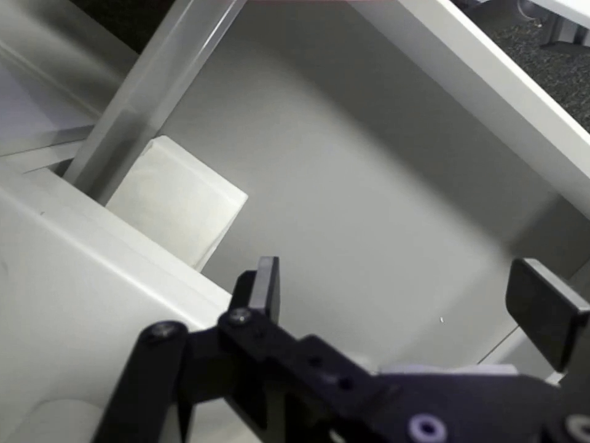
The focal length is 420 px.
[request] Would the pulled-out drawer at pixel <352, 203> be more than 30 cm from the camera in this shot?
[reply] yes
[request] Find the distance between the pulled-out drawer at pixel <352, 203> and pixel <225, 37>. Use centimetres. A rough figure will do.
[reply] approx. 22 cm
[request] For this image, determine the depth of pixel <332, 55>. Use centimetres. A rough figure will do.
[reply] approx. 43 cm
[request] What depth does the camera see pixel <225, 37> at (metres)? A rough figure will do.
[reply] approx. 0.43 m
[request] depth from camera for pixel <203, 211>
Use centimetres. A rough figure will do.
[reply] approx. 43 cm
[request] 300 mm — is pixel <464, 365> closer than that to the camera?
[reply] no
